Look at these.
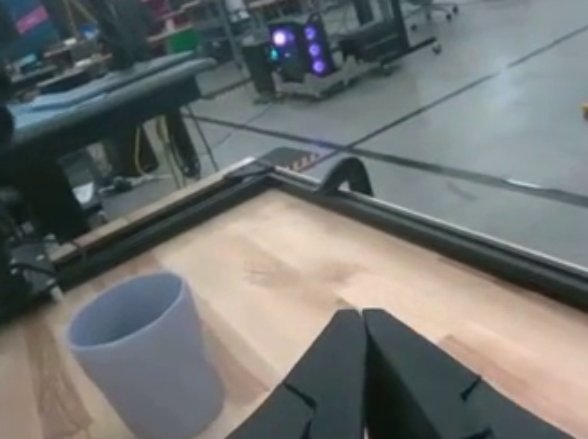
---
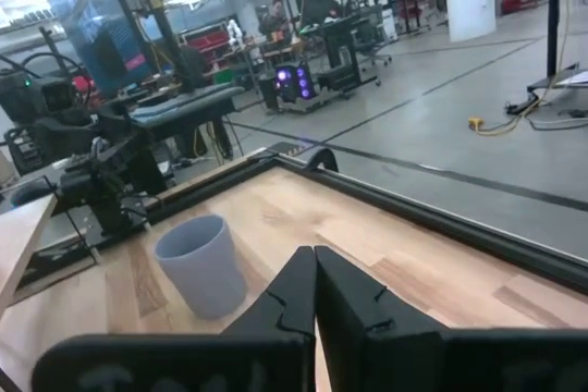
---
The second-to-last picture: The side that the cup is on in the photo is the left.
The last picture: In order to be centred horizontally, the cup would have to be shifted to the right.
